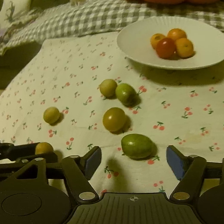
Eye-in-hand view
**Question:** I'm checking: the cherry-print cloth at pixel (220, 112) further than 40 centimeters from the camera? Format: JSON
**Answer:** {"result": false}

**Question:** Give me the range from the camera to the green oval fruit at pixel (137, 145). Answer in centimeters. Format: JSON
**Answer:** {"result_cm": 16.0}

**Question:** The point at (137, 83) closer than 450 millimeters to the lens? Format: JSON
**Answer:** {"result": true}

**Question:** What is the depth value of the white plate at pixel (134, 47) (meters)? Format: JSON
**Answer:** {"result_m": 0.274}

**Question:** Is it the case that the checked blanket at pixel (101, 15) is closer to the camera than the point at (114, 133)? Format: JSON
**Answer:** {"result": false}

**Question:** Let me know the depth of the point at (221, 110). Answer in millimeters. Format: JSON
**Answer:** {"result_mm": 173}

